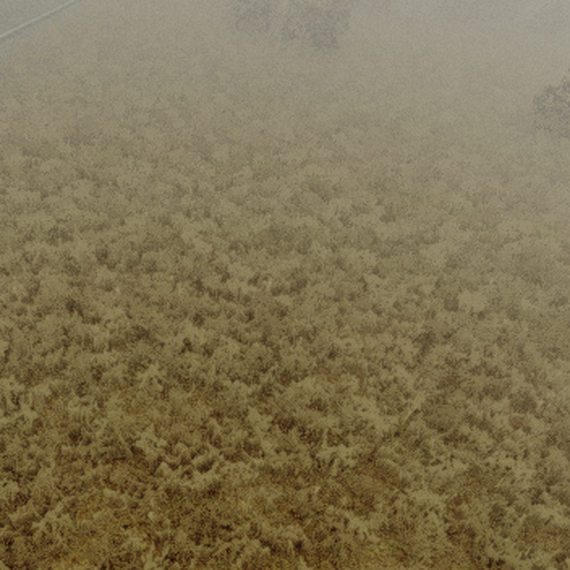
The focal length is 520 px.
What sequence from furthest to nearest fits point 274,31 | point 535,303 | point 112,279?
point 274,31, point 535,303, point 112,279

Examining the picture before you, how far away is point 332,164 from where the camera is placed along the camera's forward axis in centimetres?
1737

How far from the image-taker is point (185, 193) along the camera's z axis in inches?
576

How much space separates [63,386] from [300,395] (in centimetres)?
405

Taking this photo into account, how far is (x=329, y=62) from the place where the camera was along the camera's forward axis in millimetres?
25959

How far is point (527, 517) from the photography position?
770 centimetres

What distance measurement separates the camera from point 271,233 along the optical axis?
44.1ft

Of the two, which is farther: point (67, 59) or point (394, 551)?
point (67, 59)

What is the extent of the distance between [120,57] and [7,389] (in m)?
20.0

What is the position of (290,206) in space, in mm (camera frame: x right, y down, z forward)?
(49, -2002, 14688)

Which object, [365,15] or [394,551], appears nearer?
[394,551]

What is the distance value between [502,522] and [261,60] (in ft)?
73.9

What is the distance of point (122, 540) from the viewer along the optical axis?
20.0 ft

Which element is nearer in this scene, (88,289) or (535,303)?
(88,289)

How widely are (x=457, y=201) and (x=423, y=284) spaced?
439 cm

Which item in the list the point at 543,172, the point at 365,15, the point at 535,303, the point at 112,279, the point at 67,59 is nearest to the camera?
the point at 112,279

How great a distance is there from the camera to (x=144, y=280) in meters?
10.2

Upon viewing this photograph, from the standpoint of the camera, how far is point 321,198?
1573 cm

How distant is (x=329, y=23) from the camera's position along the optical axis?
28.0 metres

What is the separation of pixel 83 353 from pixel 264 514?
4.05 meters

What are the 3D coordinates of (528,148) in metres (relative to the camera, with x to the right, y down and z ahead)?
(8.31, -4.53, 20.78)

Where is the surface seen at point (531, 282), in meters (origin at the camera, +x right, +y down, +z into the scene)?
(5.65, 0.09, 13.35)

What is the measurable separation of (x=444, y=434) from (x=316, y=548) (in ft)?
10.2
